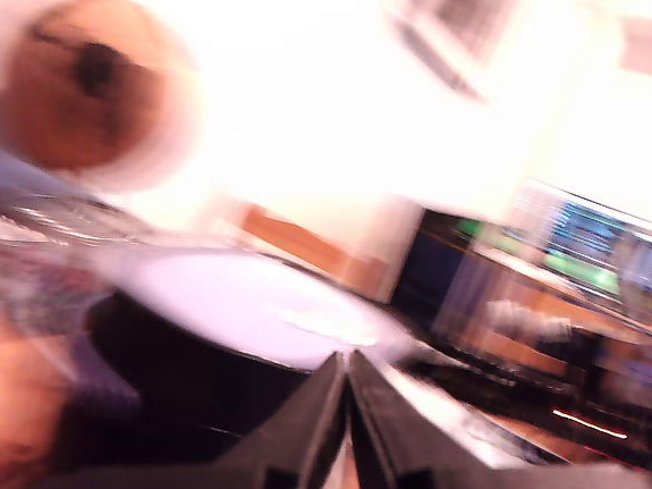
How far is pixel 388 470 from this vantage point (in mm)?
80

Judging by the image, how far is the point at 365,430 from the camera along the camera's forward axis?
0.10 meters

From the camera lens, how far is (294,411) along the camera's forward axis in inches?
3.84

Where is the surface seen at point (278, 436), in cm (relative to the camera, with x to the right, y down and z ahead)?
(-0.8, 3.3, 8.9)

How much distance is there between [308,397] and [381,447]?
0.072 feet

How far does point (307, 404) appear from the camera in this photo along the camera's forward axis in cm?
10.0

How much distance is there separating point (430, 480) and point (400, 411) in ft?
0.13

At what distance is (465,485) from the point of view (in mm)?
54

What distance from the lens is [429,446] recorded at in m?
0.08

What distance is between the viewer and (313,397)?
0.10m

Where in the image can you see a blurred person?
(83, 85)

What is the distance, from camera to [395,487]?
75mm

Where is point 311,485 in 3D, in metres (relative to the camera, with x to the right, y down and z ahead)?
(-0.002, 0.038, 0.081)
